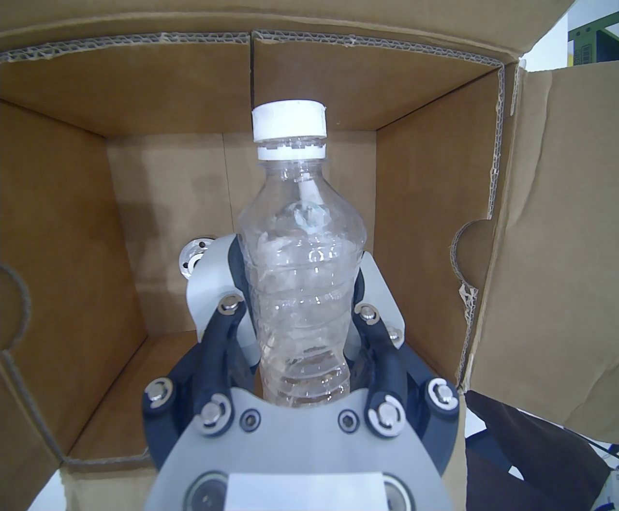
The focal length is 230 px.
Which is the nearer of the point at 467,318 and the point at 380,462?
the point at 380,462

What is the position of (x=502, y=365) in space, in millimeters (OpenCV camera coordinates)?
(157, 84, 170)

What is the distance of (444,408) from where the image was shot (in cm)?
6.6

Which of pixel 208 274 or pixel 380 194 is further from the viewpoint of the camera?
pixel 380 194

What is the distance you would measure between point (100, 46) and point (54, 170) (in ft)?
0.354

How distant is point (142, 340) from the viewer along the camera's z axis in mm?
259

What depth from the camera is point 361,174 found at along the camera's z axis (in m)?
0.274

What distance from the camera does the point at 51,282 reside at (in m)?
0.148

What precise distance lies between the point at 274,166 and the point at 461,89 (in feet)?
0.547

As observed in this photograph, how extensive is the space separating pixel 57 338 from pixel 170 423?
0.158 m

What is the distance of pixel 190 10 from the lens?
92 mm

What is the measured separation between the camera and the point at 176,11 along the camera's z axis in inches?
3.61

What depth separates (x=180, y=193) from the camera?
0.248 meters

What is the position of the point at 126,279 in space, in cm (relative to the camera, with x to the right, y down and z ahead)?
(-18.6, 2.4, 24.0)

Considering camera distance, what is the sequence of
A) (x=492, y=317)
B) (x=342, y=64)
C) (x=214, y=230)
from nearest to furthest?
1. (x=342, y=64)
2. (x=492, y=317)
3. (x=214, y=230)

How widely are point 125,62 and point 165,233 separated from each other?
0.560ft

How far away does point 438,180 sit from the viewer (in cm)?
19.3

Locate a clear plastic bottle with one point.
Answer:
(302, 217)
